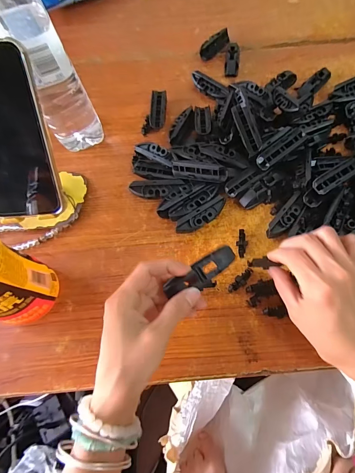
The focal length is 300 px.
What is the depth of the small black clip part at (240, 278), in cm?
34.0
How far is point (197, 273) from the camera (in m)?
0.267
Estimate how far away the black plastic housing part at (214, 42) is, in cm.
48.9
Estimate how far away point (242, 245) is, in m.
0.354
